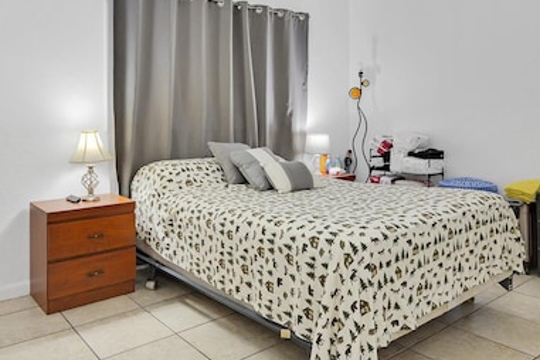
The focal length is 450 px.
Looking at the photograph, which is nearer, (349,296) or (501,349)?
(349,296)

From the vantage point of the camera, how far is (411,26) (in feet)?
15.2

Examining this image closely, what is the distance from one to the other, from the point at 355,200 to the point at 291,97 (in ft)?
6.60

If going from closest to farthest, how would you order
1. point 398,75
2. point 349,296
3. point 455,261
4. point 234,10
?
1. point 349,296
2. point 455,261
3. point 234,10
4. point 398,75

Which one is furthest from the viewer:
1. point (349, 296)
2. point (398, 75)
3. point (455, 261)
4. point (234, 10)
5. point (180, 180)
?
point (398, 75)

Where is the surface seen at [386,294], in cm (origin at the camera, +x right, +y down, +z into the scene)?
(49, 48, 205)

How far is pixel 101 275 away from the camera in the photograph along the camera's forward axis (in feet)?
9.75

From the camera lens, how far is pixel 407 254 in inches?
84.7

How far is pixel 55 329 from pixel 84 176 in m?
1.01

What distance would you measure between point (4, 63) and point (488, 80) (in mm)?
3931

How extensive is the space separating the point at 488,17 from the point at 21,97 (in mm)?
3907

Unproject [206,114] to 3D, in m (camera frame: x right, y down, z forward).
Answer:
(-0.56, -0.58, 3.86)

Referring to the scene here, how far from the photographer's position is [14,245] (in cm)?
297

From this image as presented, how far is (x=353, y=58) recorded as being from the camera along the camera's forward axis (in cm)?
514

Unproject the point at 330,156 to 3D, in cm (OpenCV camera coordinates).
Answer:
(66, -28, 513)

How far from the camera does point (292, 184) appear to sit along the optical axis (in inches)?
125

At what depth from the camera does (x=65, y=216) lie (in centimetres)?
276

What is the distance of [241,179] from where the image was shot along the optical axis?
3.44 metres

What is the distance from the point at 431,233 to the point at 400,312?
42 centimetres

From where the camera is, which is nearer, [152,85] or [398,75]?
[152,85]

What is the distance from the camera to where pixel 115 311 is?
2868mm

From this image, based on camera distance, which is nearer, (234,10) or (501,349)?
(501,349)

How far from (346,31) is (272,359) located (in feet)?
12.6
